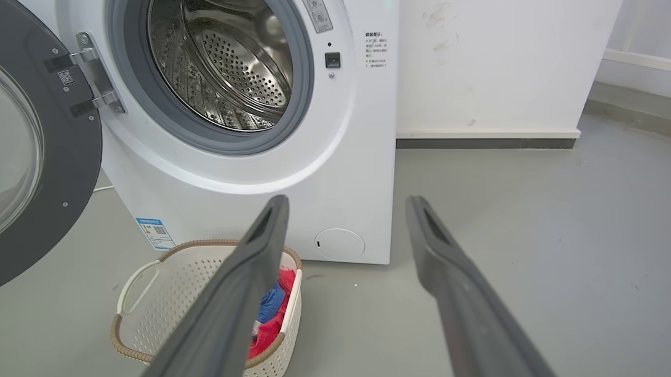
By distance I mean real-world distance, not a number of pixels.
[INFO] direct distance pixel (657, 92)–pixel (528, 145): 32 in
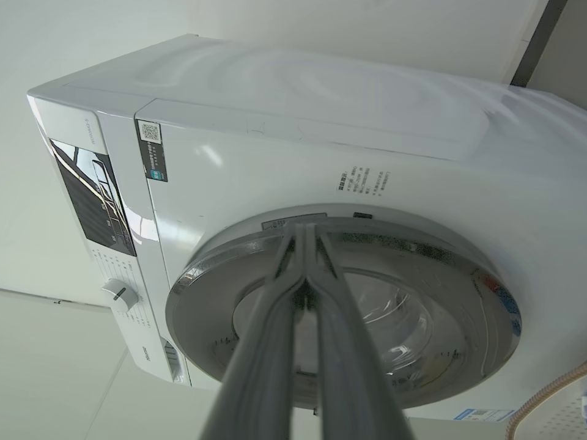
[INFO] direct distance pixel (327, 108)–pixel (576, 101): 25 in
